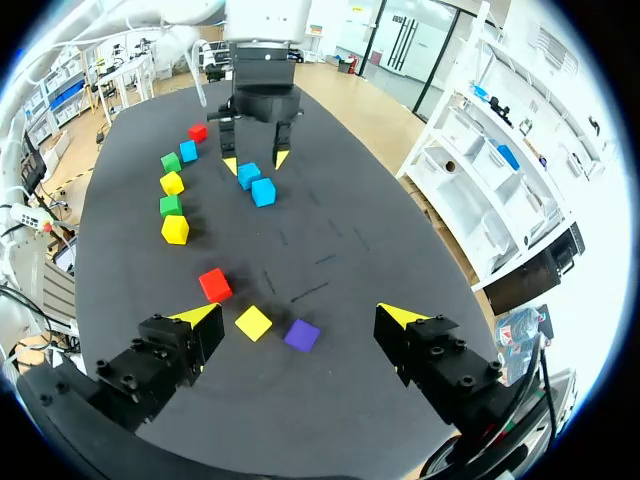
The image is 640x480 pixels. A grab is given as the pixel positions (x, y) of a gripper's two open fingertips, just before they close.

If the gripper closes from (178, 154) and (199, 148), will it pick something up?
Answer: Yes

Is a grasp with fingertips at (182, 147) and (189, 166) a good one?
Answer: Yes

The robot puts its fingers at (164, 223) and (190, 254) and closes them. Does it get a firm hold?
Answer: No

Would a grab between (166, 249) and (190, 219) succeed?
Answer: Yes

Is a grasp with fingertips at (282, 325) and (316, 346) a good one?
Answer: Yes

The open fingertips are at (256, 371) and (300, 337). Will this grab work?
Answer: No

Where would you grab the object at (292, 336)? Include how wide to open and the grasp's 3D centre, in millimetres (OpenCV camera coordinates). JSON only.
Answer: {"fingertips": [[280, 326], [318, 346]], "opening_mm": 53, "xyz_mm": [-9, 125, 234]}

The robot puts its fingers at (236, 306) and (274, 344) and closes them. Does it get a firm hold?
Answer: Yes

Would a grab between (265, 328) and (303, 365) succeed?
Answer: No

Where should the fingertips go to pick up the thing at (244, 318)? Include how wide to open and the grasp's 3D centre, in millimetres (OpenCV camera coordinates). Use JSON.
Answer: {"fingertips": [[239, 310], [271, 340]], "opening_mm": 53, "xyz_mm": [-63, 110, 231]}

